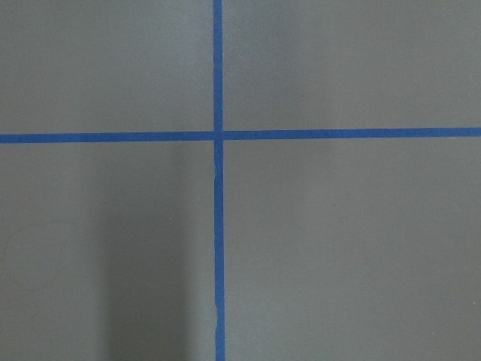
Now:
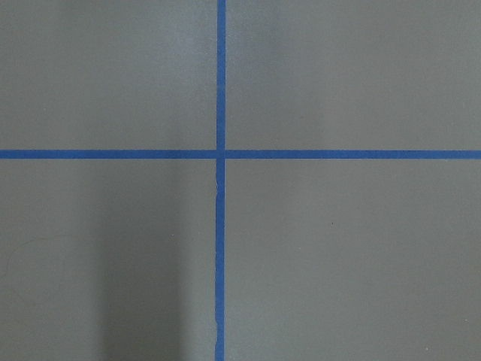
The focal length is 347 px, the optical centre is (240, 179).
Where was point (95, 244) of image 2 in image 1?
[92, 229]
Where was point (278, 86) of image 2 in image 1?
[277, 64]
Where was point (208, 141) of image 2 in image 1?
[205, 122]
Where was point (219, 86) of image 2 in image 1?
[215, 65]
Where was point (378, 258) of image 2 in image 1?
[382, 240]
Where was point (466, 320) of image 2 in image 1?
[474, 304]
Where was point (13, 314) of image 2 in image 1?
[11, 300]
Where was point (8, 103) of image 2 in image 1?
[1, 87]
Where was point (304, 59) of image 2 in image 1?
[304, 34]
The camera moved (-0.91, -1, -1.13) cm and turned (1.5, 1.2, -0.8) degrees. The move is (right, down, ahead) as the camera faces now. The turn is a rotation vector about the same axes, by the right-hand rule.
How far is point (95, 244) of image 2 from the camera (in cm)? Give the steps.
Match in image 1: (92, 229)
Lens distortion: small
Without the rotation = (92, 229) rotated by (-1.5, -1.2, 0.8) degrees = (82, 237)
Disparity in x = 82 − 95 = -13 px
Pixels from centre = 82 − 240 = -158 px
Depth = (focal length × move right − pixels from centre × move ahead) / disparity = (347 × (-0.91) − (-158) × (-1.13)) / (-13) = (-315.77 − 178.54) / (-13) = -494.31 / (-13) = 38.0 cm
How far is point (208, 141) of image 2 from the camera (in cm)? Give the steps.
Match in image 1: (205, 122)
Lens distortion: small
Without the rotation = (205, 122) rotated by (-1.5, -1.2, 0.8) degrees = (199, 131)
Disparity in y = 131 − 141 = -10 px
Pixels from centre = 131 − 179 = -48 px
Depth = (focal length × move down − pixels from centre × move ahead) / disparity = (347 × (-1) − (-48) × (-1.13)) / (-10) = (-347 − 54.24) / (-10) = -401.24 / (-10) = 40.1 cm
